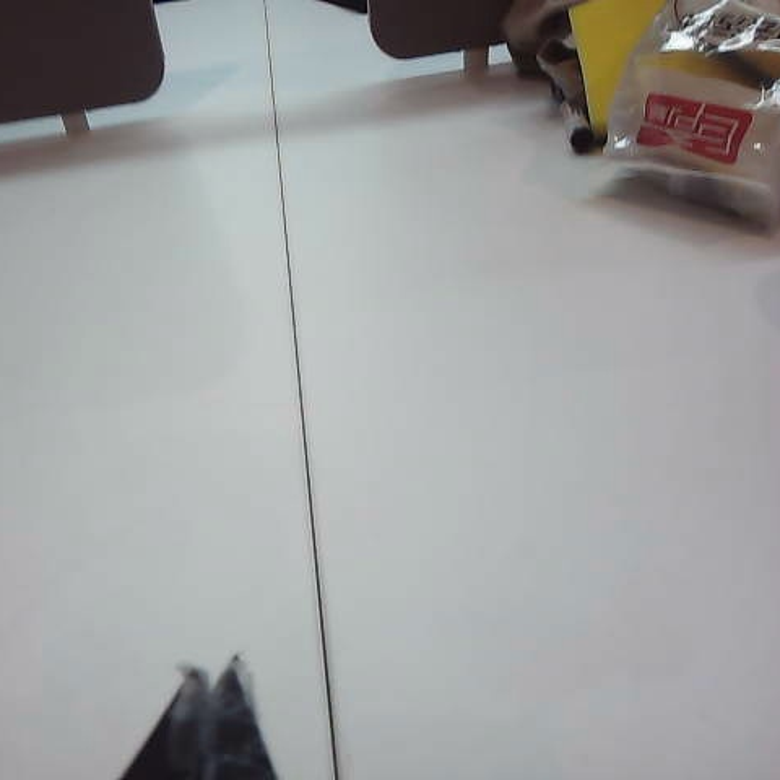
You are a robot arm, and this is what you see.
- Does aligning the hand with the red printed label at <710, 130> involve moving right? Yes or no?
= Yes
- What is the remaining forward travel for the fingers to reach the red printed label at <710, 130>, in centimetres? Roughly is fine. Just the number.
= 36
